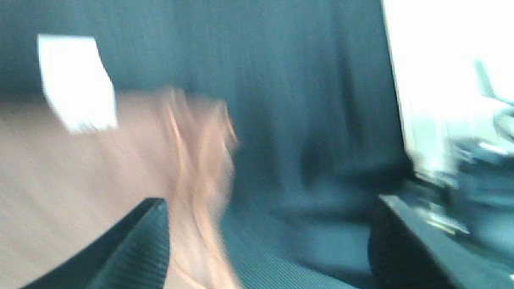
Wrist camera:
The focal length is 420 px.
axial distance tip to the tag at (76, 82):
12 centimeters
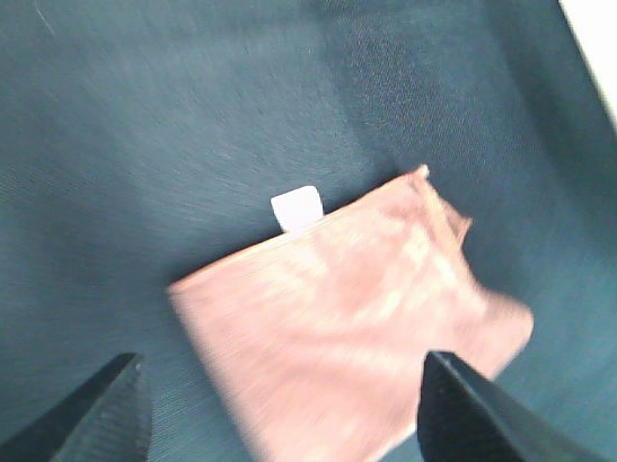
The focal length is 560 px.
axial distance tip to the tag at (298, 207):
24 centimeters
